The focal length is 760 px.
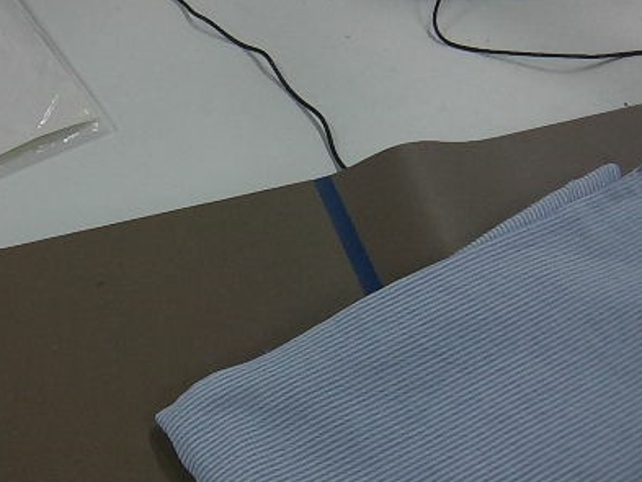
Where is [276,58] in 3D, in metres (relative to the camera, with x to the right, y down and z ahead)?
(-0.039, -0.160, 0.680)

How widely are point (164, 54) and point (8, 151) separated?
16.7 cm

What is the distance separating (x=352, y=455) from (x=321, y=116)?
359 millimetres

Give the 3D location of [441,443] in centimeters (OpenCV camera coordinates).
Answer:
(5.4, 9.0, 33.9)

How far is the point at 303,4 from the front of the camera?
0.73 m

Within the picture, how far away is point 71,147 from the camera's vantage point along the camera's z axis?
60.0cm

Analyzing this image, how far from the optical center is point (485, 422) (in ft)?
1.14

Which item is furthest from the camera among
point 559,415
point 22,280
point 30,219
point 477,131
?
point 477,131

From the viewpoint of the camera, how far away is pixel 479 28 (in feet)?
2.33

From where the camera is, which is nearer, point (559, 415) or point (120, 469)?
point (120, 469)

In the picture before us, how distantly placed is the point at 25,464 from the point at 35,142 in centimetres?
34.3

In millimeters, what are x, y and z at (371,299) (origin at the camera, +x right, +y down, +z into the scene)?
(24, 28, 362)

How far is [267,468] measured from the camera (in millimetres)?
317

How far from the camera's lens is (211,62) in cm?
67.3

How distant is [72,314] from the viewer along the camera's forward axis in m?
0.37

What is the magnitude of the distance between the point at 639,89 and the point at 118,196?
0.44m

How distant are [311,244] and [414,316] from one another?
7.9 centimetres

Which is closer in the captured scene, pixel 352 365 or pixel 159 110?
pixel 352 365

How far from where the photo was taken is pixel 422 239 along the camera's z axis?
0.42 m

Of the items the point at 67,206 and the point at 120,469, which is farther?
the point at 67,206

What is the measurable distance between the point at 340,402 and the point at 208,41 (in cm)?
44.6

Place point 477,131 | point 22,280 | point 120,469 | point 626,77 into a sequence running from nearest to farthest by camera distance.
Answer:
point 120,469 < point 22,280 < point 477,131 < point 626,77

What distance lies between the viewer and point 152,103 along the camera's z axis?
636mm
